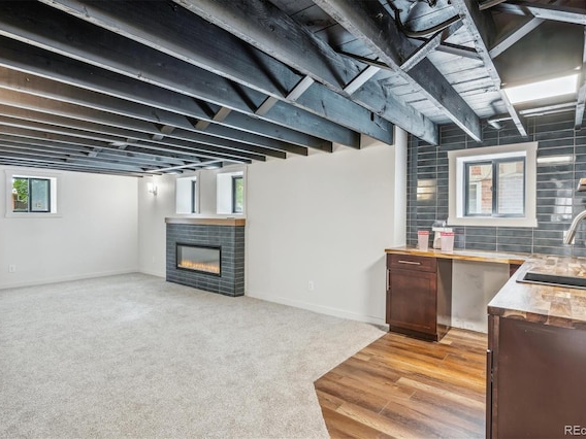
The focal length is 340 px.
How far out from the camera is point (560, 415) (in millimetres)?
1294

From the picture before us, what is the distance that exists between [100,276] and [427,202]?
253 inches

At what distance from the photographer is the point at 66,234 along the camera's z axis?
6621mm

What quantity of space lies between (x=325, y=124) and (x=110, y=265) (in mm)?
5922

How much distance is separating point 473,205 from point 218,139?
3.04 meters

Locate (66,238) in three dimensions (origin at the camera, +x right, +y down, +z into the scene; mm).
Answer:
(-4315, 364, 6625)

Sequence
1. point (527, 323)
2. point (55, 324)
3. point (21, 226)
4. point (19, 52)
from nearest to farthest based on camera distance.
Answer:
point (527, 323), point (19, 52), point (55, 324), point (21, 226)

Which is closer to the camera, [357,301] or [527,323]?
[527,323]

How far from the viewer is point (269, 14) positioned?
1611 mm

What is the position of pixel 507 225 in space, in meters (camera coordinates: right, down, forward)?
(2.21, 0.06, 3.47)

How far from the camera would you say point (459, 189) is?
12.5ft

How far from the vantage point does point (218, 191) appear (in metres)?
5.98

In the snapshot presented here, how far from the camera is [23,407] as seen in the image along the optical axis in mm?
2285

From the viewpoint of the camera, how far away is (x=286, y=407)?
2254mm

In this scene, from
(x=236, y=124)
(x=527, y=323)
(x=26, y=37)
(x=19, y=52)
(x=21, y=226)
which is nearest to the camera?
(x=527, y=323)

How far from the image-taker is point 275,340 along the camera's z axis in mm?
3458

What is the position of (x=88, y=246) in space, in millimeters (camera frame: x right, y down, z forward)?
(-4082, 546, 6920)

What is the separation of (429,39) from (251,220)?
402 cm

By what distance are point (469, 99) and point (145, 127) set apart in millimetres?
2981

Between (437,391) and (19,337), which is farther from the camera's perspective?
(19,337)

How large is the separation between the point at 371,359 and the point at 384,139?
7.32ft

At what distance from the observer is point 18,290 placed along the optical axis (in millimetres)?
5814

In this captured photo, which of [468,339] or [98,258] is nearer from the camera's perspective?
[468,339]
